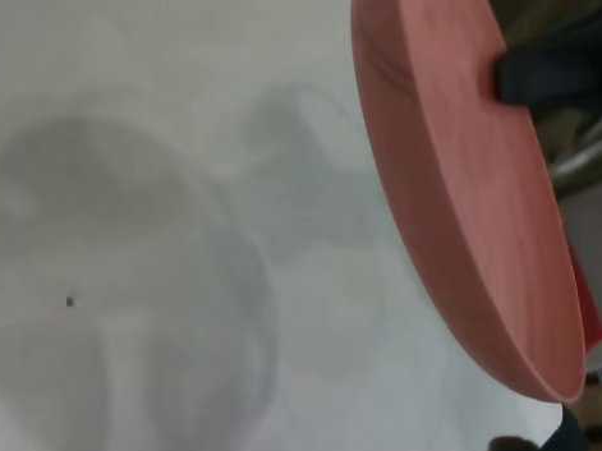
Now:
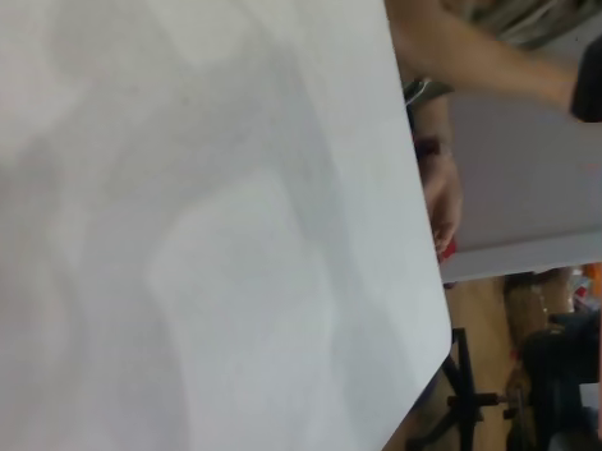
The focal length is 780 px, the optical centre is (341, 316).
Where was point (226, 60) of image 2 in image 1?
[313, 200]
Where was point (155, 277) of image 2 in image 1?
[262, 363]
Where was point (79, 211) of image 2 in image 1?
[203, 320]
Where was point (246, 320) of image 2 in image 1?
[341, 393]
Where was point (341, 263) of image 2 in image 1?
[431, 346]
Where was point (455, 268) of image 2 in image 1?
out of view
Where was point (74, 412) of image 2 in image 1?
out of view
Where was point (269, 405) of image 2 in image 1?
out of view
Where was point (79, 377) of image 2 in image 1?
[208, 435]
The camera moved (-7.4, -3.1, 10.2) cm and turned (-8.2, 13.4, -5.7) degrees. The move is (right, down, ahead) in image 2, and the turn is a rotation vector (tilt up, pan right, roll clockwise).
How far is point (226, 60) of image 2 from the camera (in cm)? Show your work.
Same point in image 1: (313, 200)
Lens distortion: small
Without the rotation = (313, 200) rotated by (8.2, -13.4, 5.7) degrees = (140, 64)
Shift in x = 140 − 226 = -86 px
Pixels from centre = 140 − 341 = -201 px
Depth = (focal length × move right − pixels from centre × move ahead) ÷ shift = (780 × (-7.4) − (-201) × 10.2) ÷ (-86) = (-5772 − (-2050.2)) ÷ (-86) = -3721.8 ÷ (-86) = 43.3 cm
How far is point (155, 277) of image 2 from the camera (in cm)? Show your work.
Same point in image 1: (262, 363)
Lens distortion: small
Without the rotation = (262, 363) rotated by (8.2, -13.4, 5.7) degrees = (70, 232)
Shift in x = 70 − 155 = -85 px
Pixels from centre = 70 − 341 = -271 px
Depth = (focal length × move right − pixels from centre × move ahead) ÷ shift = (780 × (-7.4) − (-271) × 10.2) ÷ (-85) = (-5772 − (-2764.2)) ÷ (-85) = -3007.8 ÷ (-85) = 35.4 cm
